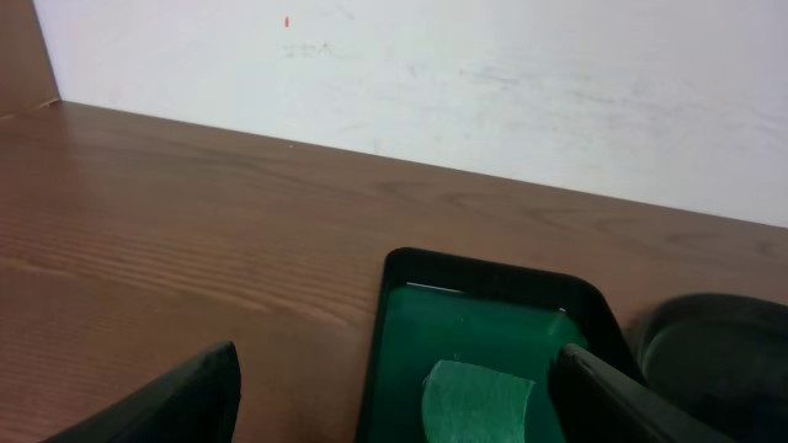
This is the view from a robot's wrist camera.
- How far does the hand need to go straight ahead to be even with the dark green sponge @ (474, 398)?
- About 0.103 m.
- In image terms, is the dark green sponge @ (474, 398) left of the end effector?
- No.
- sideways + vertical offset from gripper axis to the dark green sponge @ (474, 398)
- 0.049 m right / 0.134 m down.
